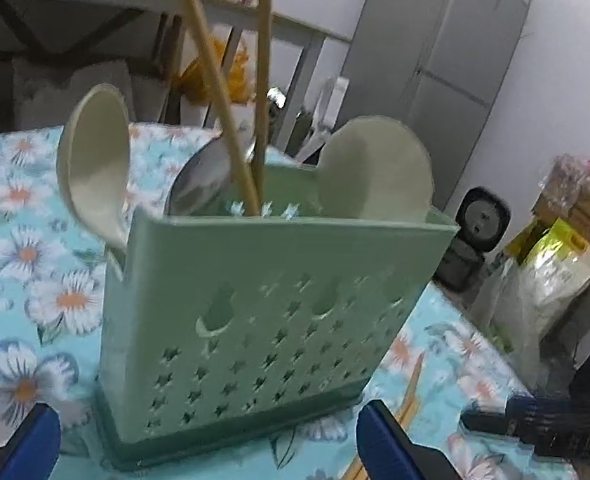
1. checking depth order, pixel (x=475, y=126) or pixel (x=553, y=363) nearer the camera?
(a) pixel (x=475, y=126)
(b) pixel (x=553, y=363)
b
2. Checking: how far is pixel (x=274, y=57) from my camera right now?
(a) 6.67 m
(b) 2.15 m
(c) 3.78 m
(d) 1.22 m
b
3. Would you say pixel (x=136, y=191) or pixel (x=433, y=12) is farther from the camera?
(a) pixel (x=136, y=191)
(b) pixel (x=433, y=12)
b
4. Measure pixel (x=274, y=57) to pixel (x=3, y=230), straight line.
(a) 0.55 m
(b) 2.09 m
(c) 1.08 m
b
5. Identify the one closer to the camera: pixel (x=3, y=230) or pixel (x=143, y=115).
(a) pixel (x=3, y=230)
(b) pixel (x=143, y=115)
a
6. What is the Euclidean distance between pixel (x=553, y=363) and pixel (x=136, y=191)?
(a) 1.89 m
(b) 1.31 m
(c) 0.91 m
a
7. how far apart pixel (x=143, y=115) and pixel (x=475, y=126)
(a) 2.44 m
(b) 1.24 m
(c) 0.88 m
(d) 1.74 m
d
